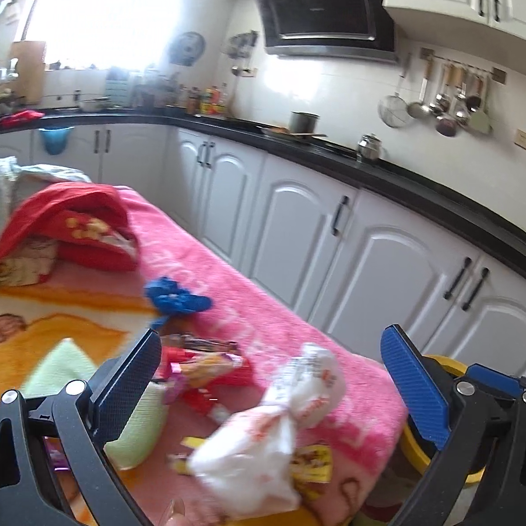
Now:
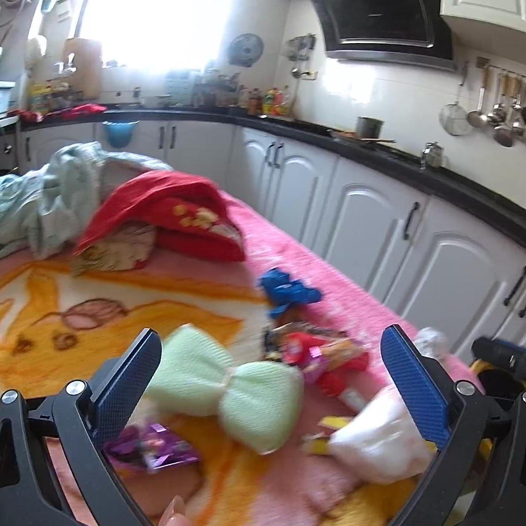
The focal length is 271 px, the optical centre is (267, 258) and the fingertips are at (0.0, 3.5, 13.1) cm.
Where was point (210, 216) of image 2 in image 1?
[101, 226]
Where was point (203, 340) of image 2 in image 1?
[77, 354]
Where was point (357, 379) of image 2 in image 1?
[235, 395]
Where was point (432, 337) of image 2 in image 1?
[313, 353]
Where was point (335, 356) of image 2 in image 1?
[197, 373]
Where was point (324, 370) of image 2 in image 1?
[186, 388]
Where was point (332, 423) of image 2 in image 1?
[193, 444]
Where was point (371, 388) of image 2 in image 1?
[241, 408]
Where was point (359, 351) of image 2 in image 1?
[229, 367]
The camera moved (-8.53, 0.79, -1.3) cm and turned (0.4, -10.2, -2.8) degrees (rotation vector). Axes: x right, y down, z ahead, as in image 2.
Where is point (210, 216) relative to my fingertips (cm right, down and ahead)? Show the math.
In image 1: (101, 226)
Lens distortion: too large to triangulate
Depth ≈ 36.4 cm
Right of the camera ≈ -7.8 cm
Down from the camera ≈ -5.8 cm
Offset = (right, down, depth) − fingertips = (-7.8, -5.8, 36.4) − (0.0, 3.5, 13.1) = (-7.8, -9.3, 23.3) cm
Would the fingertips close on that exact spot? no
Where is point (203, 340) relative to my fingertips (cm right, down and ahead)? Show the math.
In image 1: (77, 354)
Lens distortion: too large to triangulate
Depth ≈ 22.8 cm
Right of the camera ≈ -5.6 cm
Down from the camera ≈ 7.3 cm
Offset = (right, down, depth) − fingertips = (-5.6, 7.3, 22.8) − (0.0, 3.5, 13.1) = (-5.6, 3.8, 9.7) cm
Would the fingertips close on that exact spot? no
